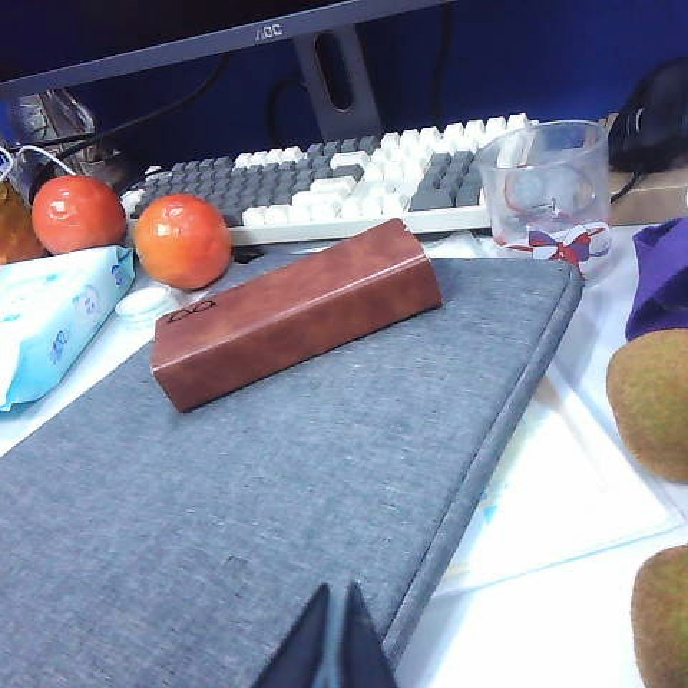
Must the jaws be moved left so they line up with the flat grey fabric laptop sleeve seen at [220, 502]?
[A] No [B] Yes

B

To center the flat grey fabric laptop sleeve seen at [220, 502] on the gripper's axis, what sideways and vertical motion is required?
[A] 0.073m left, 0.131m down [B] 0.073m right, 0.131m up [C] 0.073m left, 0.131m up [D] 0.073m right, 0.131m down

A

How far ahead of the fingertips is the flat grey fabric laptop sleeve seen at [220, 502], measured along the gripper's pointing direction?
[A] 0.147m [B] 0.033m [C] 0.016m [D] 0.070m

A

